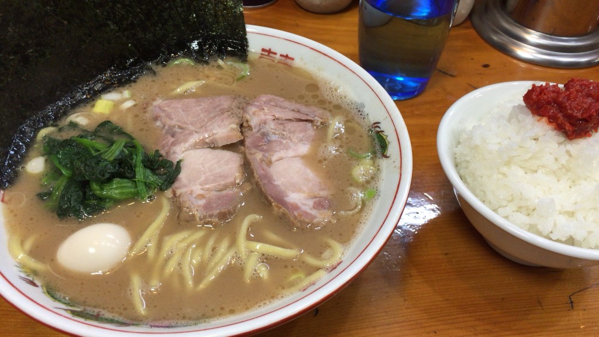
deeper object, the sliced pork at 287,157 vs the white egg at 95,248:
The sliced pork
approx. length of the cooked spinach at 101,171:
8 centimeters
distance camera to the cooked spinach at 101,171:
27 centimeters
